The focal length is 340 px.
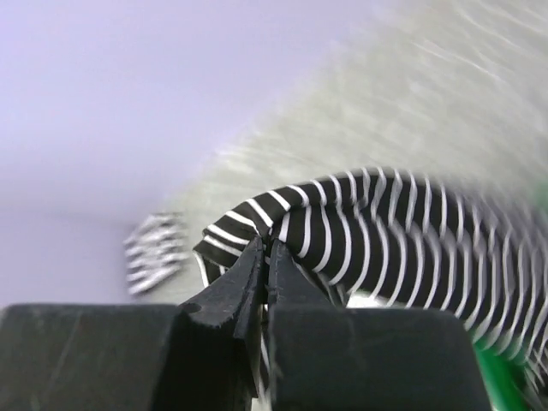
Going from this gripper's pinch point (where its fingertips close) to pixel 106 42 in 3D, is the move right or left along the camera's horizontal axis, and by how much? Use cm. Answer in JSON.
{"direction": "left", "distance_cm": 27.1}

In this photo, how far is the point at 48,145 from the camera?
0.698 meters

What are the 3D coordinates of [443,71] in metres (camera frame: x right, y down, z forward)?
(0.258, -0.211, 0.532)

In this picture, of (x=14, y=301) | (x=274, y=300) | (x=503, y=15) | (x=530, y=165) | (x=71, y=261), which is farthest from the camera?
(x=71, y=261)

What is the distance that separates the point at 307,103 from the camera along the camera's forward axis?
0.707 m

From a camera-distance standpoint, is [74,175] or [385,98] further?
[74,175]

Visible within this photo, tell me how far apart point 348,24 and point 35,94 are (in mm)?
563

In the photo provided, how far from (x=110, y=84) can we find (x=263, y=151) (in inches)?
12.89

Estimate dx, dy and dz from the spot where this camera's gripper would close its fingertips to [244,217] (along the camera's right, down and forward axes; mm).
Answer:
(-10, -12, -4)

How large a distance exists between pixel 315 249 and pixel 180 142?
0.694 meters

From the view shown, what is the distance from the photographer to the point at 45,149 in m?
0.706

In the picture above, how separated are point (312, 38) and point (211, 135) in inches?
12.25

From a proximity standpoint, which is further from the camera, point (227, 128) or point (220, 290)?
point (227, 128)

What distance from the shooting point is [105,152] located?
757mm

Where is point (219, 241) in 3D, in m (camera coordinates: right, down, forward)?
(-0.027, 0.016, 0.146)

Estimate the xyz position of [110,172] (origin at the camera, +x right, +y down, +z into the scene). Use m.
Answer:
(-0.417, -0.077, 0.822)

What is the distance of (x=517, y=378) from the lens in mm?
351

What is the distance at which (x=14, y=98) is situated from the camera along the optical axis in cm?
58.3

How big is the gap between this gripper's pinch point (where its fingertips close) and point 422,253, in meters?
0.095

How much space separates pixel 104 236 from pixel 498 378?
96.4cm

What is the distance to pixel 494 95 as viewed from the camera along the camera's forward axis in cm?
47.7

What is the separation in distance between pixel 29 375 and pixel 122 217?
109.9 cm

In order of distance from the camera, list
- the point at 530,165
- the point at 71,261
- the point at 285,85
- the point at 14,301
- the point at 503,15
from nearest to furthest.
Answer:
the point at 530,165 → the point at 503,15 → the point at 285,85 → the point at 14,301 → the point at 71,261

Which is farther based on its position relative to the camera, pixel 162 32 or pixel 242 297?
pixel 162 32

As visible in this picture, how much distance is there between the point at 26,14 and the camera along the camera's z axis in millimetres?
470

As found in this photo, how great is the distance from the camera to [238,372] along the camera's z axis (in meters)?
0.061

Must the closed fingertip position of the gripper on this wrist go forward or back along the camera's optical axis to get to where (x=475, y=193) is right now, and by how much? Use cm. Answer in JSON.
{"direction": "forward", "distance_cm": 31.8}
